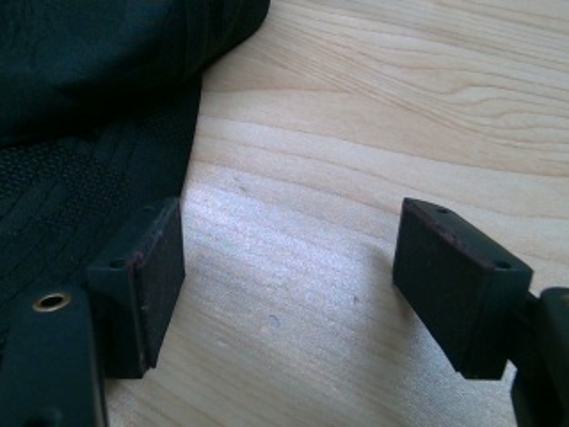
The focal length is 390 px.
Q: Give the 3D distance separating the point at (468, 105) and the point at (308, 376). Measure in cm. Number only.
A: 11.5
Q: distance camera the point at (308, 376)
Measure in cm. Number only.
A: 10.3
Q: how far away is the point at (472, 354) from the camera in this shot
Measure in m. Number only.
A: 0.073
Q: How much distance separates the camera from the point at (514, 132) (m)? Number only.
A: 0.146
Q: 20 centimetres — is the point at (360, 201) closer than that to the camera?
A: yes
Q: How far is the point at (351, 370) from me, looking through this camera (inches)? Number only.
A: 4.1
